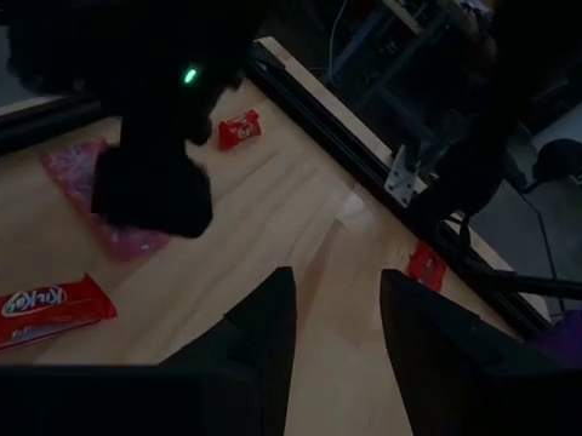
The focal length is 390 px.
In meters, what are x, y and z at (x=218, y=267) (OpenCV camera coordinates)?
(-0.065, 0.044, 0.358)

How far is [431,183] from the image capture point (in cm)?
59.8

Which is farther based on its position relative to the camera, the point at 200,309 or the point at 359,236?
the point at 359,236

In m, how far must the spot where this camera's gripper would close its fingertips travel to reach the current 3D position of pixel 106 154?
0.16

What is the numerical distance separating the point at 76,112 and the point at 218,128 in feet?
0.49

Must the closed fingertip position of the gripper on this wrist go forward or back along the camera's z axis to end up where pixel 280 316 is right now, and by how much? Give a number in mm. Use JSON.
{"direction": "back", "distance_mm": 33}

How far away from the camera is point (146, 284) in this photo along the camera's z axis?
309mm

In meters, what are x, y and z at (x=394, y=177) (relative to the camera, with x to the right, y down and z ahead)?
(0.170, -0.067, 0.638)

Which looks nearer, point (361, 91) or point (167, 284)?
point (167, 284)

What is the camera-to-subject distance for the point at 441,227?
63.3cm

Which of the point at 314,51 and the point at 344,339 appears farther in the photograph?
the point at 314,51

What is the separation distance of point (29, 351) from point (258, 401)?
0.790 feet

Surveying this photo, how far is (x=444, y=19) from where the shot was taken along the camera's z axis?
2237mm

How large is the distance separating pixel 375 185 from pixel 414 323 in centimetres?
53.7

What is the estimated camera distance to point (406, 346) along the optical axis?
8.5cm

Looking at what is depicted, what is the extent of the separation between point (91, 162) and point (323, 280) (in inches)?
9.91

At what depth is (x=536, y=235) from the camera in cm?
360.7

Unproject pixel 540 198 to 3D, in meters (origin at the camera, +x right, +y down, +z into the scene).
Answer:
(2.937, -0.237, 4.482)

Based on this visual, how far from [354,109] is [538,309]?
216.7 centimetres

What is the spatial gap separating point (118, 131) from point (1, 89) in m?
1.31

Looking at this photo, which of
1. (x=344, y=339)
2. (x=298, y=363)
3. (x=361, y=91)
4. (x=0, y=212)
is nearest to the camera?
(x=0, y=212)

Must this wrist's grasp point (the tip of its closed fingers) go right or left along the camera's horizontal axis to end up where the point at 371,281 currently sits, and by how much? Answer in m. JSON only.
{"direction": "right", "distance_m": 0.084}

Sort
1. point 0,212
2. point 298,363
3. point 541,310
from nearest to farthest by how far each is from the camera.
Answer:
1. point 0,212
2. point 298,363
3. point 541,310

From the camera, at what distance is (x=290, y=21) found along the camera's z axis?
10.496 ft

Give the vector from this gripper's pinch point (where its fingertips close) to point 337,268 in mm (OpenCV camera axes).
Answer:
(40, 38, 346)

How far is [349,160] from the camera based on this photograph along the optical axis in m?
0.60

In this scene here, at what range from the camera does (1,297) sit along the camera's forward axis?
0.24 metres
